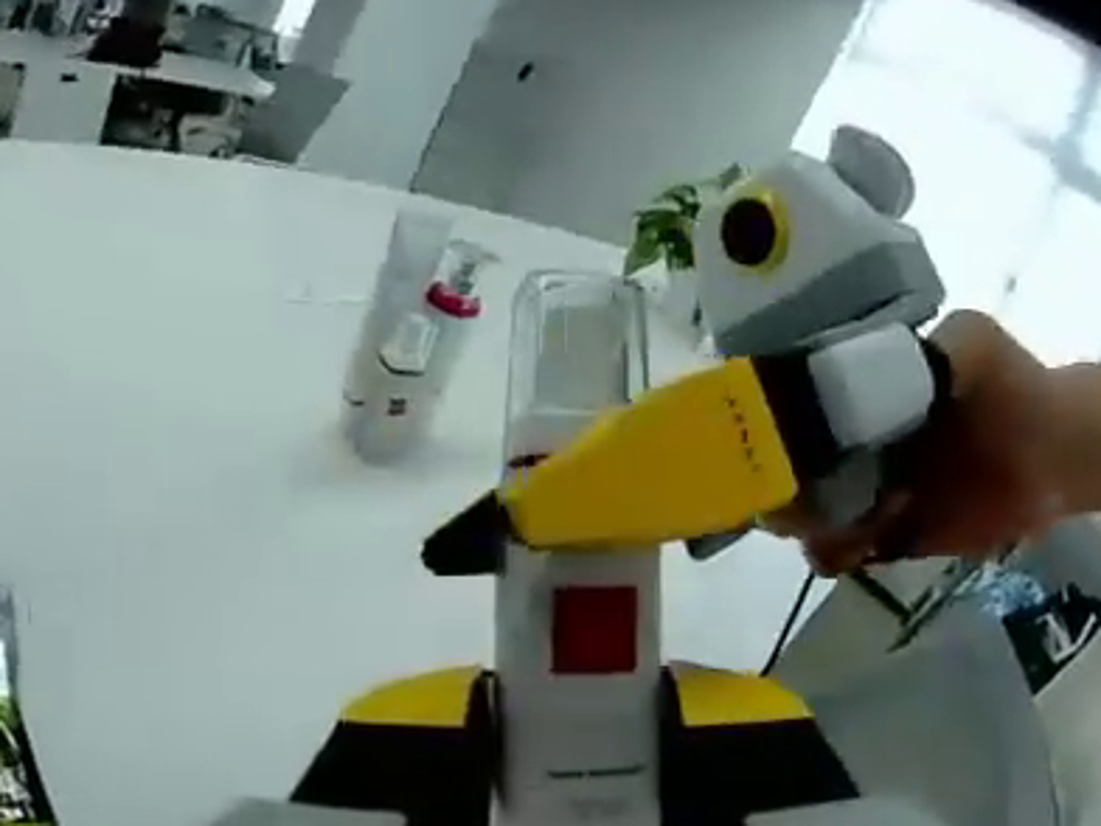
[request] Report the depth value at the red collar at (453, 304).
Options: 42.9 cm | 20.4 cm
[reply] 42.9 cm
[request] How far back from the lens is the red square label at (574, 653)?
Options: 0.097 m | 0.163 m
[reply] 0.097 m
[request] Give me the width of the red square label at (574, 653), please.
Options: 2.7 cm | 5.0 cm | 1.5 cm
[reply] 1.5 cm
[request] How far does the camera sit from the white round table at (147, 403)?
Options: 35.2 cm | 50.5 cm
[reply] 35.2 cm
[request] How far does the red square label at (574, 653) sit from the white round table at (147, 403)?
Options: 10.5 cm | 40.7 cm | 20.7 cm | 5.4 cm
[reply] 40.7 cm
